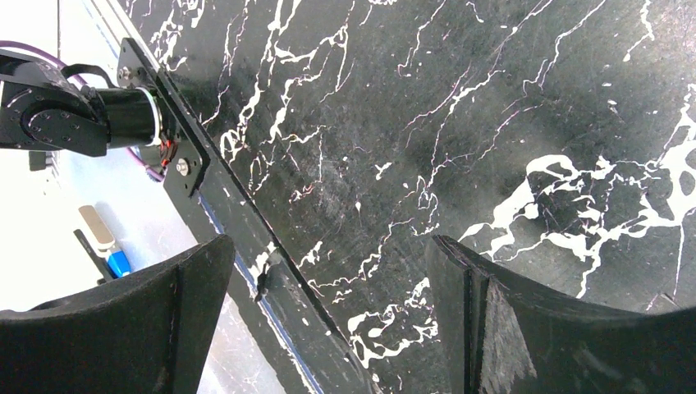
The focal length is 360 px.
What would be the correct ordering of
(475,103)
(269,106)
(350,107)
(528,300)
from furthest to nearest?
(269,106)
(350,107)
(475,103)
(528,300)

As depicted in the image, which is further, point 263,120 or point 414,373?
point 263,120

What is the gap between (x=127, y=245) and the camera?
0.605 m

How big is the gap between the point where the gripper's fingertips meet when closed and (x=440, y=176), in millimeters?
92

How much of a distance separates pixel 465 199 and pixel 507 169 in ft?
0.095

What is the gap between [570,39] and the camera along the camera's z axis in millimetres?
155

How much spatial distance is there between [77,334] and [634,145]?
197 mm

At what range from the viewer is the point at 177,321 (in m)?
0.101

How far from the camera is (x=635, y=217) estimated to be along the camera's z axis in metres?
0.155

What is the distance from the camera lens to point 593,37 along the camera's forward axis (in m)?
0.150

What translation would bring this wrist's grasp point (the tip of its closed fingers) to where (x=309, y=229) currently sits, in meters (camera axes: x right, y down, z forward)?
(-0.023, 0.006, 0.143)

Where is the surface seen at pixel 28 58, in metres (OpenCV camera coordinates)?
(-0.287, -0.127, 0.316)

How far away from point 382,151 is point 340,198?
5.2 centimetres

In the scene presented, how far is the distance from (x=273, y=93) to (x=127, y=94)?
19.5 centimetres

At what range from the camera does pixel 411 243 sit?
23.3 centimetres

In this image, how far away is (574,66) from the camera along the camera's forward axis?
0.156 meters

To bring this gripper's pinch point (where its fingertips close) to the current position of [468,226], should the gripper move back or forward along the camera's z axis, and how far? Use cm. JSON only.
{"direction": "forward", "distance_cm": 5.6}

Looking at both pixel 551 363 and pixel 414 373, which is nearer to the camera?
pixel 551 363

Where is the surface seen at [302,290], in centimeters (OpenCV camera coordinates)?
(-4.2, 8.2, 32.5)

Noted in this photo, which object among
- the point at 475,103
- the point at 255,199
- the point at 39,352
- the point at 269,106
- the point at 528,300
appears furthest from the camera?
the point at 255,199

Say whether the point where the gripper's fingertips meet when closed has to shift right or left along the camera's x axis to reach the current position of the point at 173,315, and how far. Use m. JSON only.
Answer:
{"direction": "left", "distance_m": 0.040}

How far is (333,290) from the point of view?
11.45 inches

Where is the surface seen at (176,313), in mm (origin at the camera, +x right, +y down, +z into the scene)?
(-48, 32, 99)

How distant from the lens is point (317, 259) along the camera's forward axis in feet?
0.967

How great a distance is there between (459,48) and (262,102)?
168mm

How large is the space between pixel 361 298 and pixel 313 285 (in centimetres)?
5.1

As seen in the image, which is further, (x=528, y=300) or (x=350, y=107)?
(x=350, y=107)
